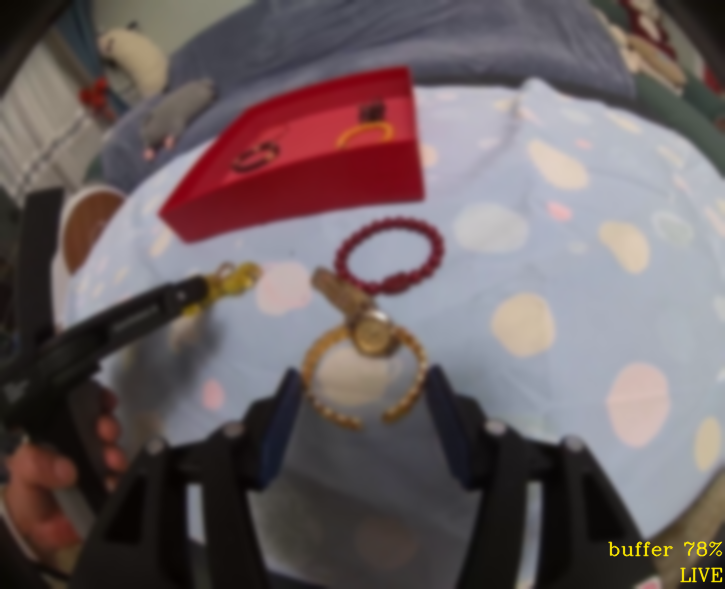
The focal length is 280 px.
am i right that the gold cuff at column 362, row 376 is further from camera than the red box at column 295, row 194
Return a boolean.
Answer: False
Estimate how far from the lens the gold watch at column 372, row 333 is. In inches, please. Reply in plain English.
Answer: From the viewpoint of this photo, the gold watch at column 372, row 333 is 5.3 inches away.
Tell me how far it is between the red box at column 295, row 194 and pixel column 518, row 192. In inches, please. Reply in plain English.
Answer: The distance separating the red box at column 295, row 194 and pixel column 518, row 192 is roughly 6.2 inches.
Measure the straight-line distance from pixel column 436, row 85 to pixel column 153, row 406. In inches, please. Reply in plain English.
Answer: In the real scene, pixel column 436, row 85 and pixel column 153, row 406 are separated by 20.0 inches, point to point.
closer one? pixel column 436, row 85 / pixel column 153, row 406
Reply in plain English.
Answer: Of the two, pixel column 436, row 85 and pixel column 153, row 406, the one nearest the camera is pixel column 153, row 406.
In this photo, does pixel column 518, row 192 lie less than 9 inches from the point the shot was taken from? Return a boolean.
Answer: True
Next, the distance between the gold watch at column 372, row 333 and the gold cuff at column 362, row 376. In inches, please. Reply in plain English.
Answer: From the gold watch at column 372, row 333 to the gold cuff at column 362, row 376 it is 0.8 inches.
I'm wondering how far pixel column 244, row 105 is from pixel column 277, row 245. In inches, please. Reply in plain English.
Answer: Going straight from pixel column 277, row 245 to pixel column 244, row 105 covers 36.0 inches.
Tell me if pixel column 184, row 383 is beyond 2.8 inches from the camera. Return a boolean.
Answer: True
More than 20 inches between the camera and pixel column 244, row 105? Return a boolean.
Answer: True
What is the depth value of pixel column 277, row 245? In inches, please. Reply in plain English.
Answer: By my estimate, pixel column 277, row 245 is 7.8 inches from the camera.
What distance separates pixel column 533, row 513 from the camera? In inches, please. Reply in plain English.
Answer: The camera is separated from pixel column 533, row 513 by 3.1 inches.
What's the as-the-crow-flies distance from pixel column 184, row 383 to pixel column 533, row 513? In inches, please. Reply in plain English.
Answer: Between pixel column 184, row 383 and pixel column 533, row 513, the distance is 8.4 inches.
